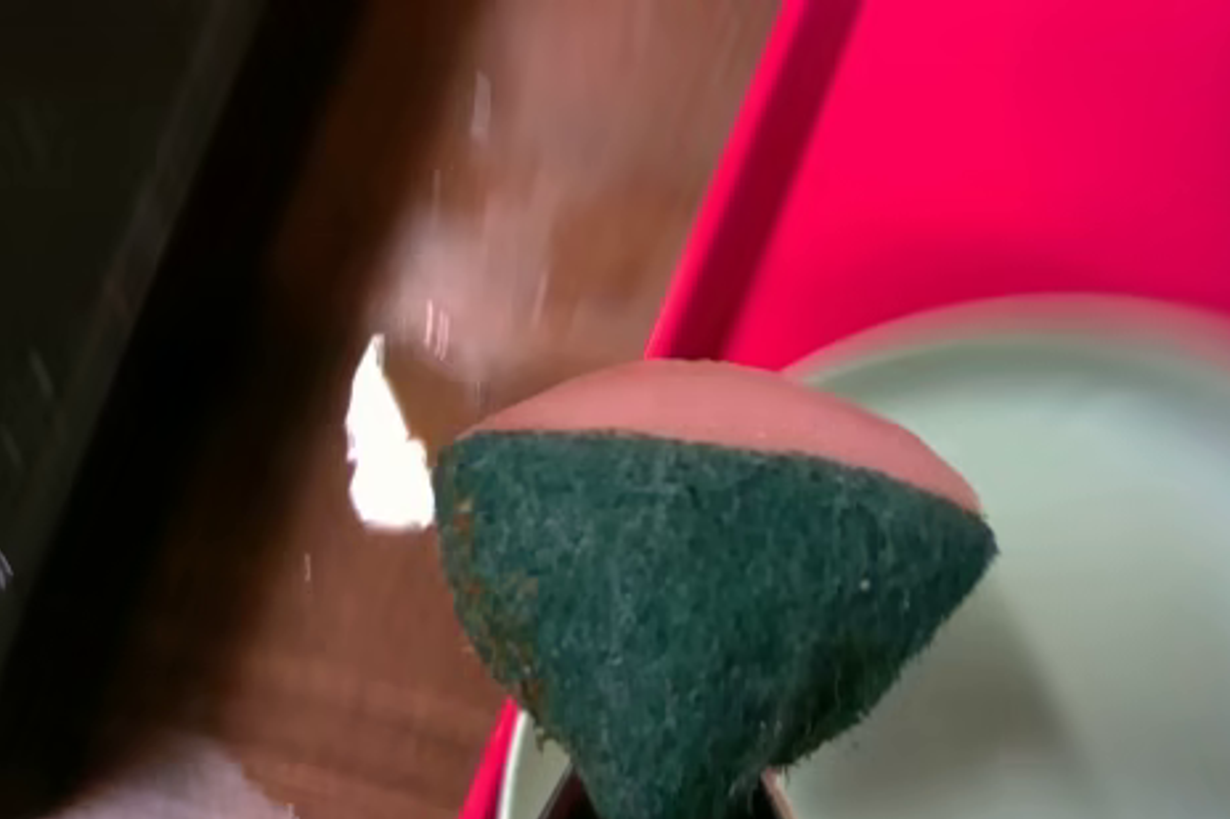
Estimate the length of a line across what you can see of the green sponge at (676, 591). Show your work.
True size ≈ 4.0 cm
Opposite edges: (490, 433), (840, 730)
Size in the image = √((840 - 490)² + (730 - 433)²) = 459 px
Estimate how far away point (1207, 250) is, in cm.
17.2
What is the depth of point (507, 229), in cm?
17.9
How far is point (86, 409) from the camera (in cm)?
17.4
